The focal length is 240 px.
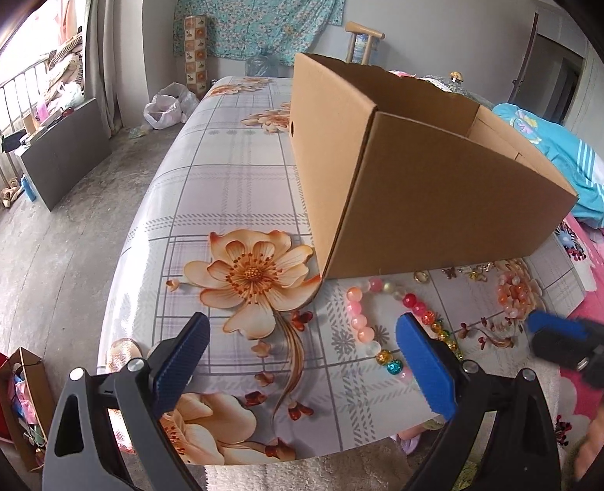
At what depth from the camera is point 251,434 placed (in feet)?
0.305

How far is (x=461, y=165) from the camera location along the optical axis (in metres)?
0.089

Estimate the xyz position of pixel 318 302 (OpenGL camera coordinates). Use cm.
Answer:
(1.1, -3.7, -15.1)

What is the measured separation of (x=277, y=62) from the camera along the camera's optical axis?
1.519m

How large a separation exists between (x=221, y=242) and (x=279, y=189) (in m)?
0.079

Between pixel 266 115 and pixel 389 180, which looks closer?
pixel 389 180

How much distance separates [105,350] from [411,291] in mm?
222

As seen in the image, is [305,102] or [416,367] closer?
[416,367]

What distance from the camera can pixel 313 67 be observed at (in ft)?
0.466

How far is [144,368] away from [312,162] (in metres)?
0.163

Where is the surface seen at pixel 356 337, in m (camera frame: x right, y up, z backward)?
(0.034, -0.057, -0.138)

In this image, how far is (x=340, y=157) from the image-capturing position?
109 millimetres

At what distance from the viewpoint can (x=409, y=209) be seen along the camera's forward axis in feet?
0.367

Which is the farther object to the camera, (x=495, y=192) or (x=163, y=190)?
(x=163, y=190)

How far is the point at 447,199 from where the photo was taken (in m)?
0.107

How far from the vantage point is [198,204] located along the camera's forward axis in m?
0.188

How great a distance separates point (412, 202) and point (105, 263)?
3.042ft
